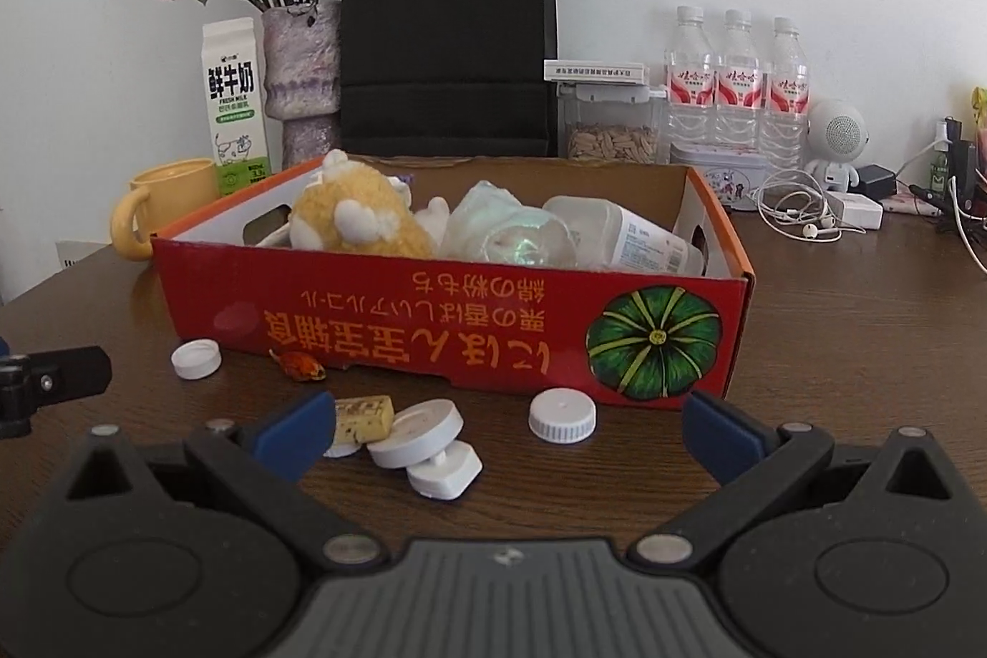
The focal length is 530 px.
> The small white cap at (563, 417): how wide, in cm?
Something like 2.9 cm.
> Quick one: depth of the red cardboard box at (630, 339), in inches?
Close to 8.8 in.
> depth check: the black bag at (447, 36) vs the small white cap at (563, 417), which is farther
The farther one is the black bag.
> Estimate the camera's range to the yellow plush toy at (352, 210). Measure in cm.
That's 23.4 cm.
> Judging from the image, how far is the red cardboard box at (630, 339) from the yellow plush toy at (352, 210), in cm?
Just about 13.6 cm.
